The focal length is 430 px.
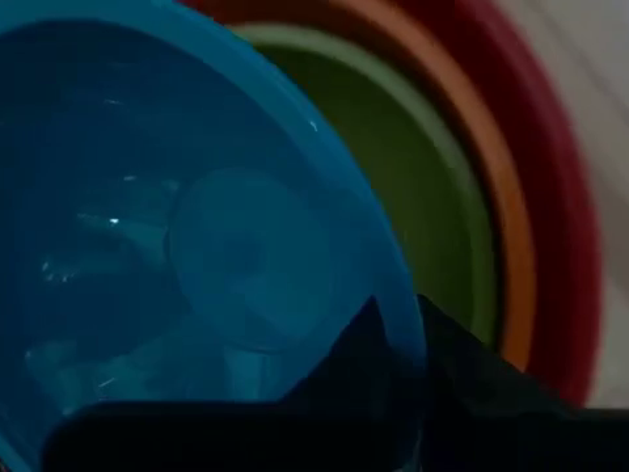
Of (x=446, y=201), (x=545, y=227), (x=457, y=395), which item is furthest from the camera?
(x=446, y=201)

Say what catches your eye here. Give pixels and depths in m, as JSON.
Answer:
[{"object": "yellow-green bowl", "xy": [435, 236], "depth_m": 0.157}]

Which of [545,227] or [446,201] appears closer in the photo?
[545,227]

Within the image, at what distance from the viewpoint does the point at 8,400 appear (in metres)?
0.149

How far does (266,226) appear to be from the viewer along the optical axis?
0.135 meters

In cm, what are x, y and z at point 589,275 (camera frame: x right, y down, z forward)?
(7.5, 1.1, 10.9)

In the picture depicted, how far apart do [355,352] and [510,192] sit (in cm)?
8.2

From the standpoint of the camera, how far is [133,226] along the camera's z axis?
0.155m

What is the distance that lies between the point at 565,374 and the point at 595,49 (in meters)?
0.167

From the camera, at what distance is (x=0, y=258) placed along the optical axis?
14.9cm

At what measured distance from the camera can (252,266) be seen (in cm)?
14.1

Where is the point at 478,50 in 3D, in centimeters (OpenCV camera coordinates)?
(4.9, -5.5, 12.1)

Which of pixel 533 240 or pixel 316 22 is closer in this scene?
pixel 533 240

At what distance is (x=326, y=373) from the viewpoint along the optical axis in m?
0.064

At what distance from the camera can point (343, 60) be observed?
15.2 cm

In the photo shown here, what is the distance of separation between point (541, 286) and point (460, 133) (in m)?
0.054

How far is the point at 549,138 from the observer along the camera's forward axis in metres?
0.111

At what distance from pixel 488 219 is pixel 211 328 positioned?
10.3 cm
